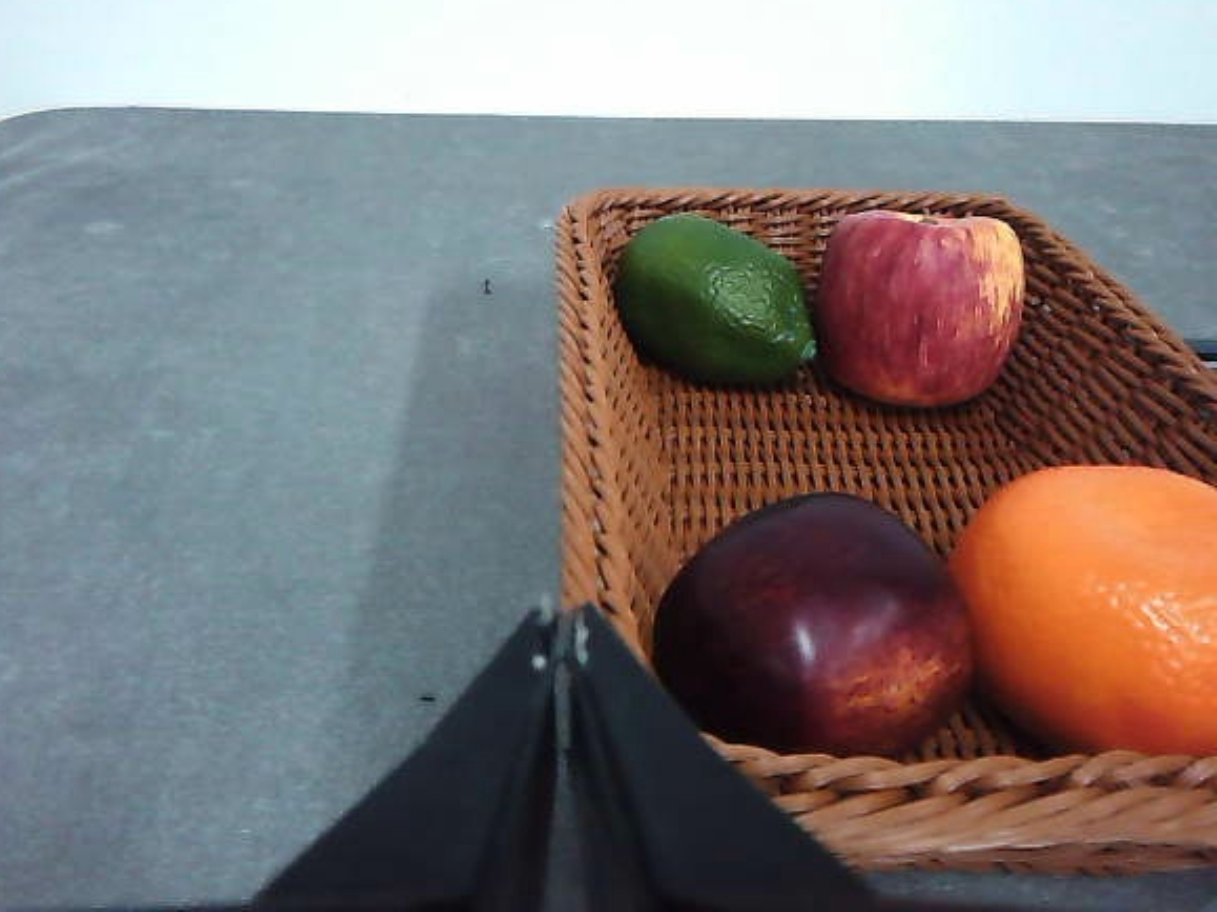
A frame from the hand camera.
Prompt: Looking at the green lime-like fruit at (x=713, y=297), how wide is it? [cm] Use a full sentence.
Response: A grasp on the green lime-like fruit at (x=713, y=297) requires a jaw opening of about 5.8 centimeters.

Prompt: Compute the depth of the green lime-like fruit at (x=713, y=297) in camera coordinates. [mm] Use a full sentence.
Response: From where the picture was taken, the green lime-like fruit at (x=713, y=297) is about 347 millimeters away.

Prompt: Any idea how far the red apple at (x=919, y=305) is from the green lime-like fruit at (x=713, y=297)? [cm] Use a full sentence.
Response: The distance from the red apple at (x=919, y=305) to the green lime-like fruit at (x=713, y=297) is 7.0 centimeters.

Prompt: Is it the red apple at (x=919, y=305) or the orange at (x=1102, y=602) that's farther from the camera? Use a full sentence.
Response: Between the red apple at (x=919, y=305) and the orange at (x=1102, y=602), the greater distance from the camera belongs to the red apple.

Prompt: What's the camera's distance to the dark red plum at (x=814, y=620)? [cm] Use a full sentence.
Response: In this image, the depth of the dark red plum at (x=814, y=620) is roughly 19.6 centimeters.

